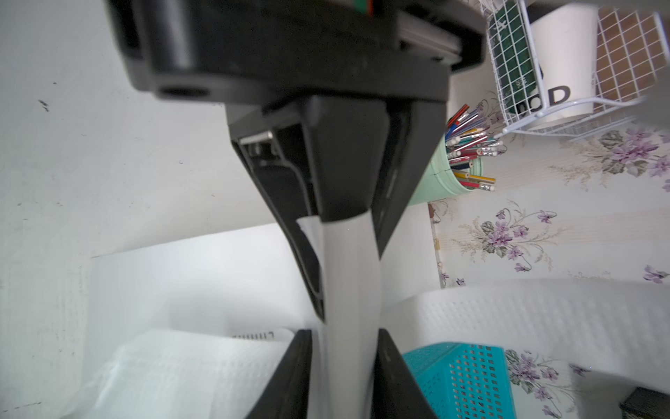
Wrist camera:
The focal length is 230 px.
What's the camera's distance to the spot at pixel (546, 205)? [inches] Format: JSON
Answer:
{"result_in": 16.1}
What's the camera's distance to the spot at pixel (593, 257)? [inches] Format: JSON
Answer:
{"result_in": 14.5}
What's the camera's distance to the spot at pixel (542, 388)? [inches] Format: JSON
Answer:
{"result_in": 16.7}
